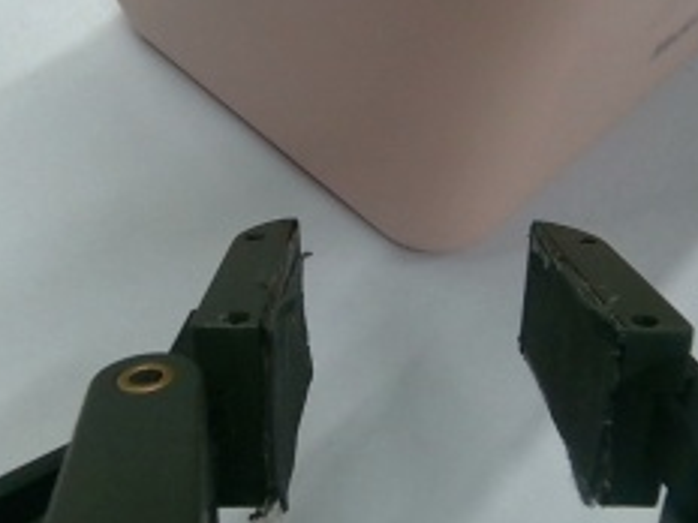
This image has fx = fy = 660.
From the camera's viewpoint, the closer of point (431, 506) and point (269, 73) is point (431, 506).
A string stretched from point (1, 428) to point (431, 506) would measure 9 centimetres.
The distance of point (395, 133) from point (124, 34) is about 12 centimetres.
